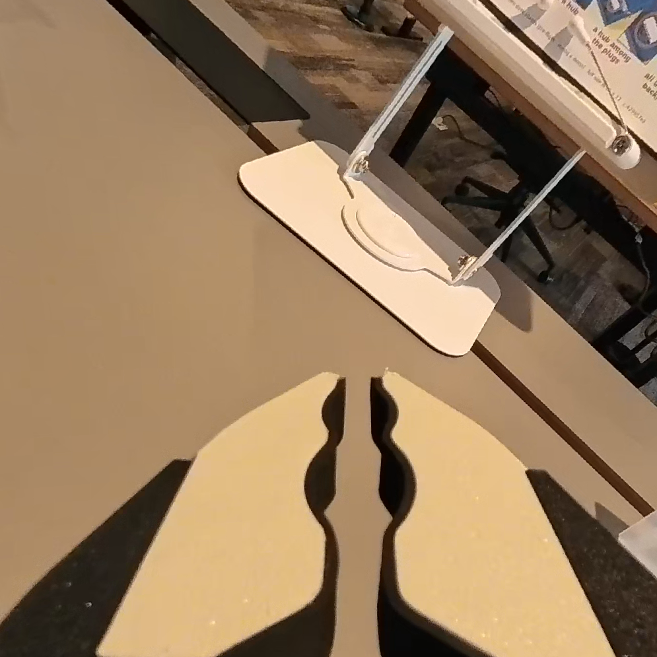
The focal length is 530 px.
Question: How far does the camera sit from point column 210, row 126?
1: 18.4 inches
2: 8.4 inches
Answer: 1

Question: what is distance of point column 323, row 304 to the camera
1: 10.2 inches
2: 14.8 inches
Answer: 2

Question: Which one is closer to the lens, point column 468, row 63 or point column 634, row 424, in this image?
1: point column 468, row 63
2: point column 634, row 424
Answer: 2

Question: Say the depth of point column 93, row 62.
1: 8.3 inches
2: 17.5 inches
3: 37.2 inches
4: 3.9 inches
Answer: 2

